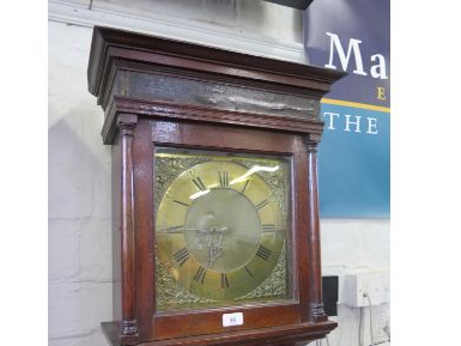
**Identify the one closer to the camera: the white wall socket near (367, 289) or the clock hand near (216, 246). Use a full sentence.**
Of the white wall socket near (367, 289) and the clock hand near (216, 246), the shallower in depth is the clock hand.

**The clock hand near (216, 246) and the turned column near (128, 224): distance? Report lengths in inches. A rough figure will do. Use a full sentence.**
As the crow flies, the clock hand near (216, 246) to the turned column near (128, 224) is 7 inches.

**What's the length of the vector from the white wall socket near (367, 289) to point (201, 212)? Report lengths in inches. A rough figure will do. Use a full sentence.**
The 3D distance between the white wall socket near (367, 289) and point (201, 212) comes to 25 inches.

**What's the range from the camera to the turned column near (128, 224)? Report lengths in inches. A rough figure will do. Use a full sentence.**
The camera depth at the turned column near (128, 224) is 30 inches.

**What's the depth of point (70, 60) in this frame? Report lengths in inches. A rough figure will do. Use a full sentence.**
The estimated depth of point (70, 60) from the camera is 40 inches.

